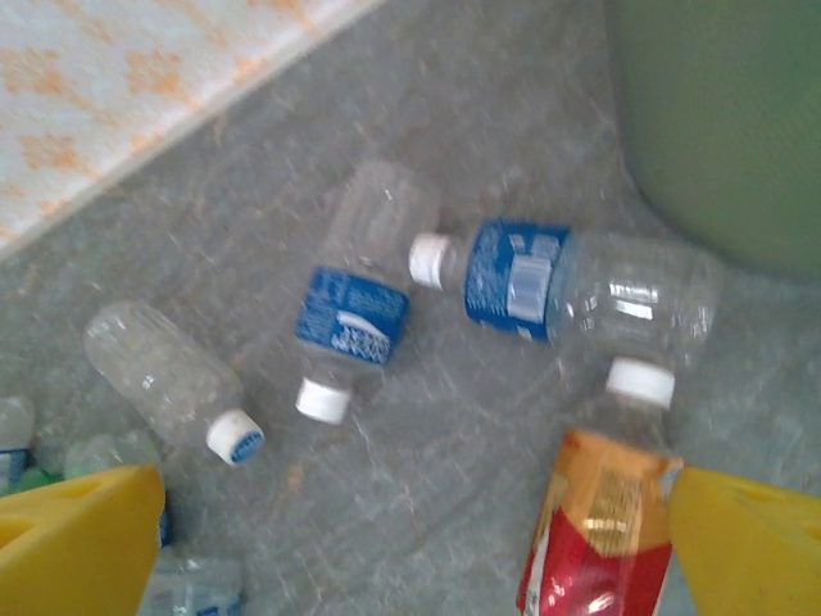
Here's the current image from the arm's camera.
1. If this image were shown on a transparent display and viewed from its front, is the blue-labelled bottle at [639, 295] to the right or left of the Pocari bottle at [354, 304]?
right
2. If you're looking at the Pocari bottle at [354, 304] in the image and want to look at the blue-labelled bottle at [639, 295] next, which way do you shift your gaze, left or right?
right
